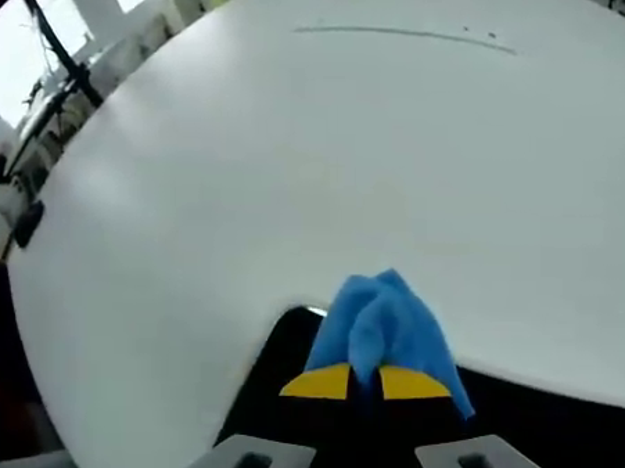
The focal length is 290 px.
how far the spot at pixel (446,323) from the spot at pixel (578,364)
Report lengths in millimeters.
83 mm.
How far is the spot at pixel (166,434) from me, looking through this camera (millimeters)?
138 mm.
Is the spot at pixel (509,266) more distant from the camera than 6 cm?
Yes.
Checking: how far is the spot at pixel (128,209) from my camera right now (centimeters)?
24.8 cm.
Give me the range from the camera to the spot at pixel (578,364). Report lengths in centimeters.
9.3 cm.
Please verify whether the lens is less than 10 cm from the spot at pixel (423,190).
No.
